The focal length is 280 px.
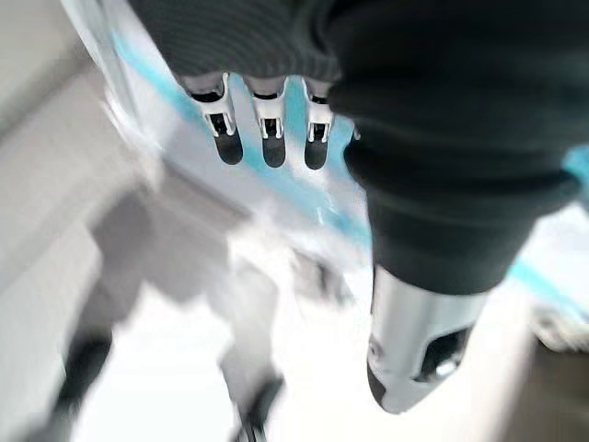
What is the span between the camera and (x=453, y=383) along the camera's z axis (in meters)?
0.95

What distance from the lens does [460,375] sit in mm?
958

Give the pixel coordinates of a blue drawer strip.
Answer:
(314,198)
